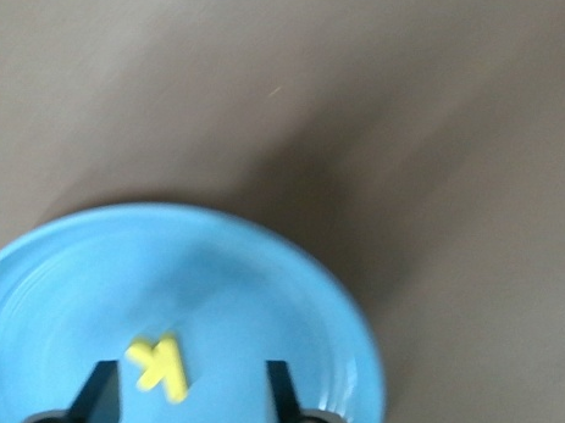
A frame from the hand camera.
Robot, how far forward along the gripper's pointing direction is the blue plate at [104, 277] from your fingertips? Round it.
Answer:
2 in.
Is the target, the blue plate, left or right of where the fingers are?
Answer:
Left.
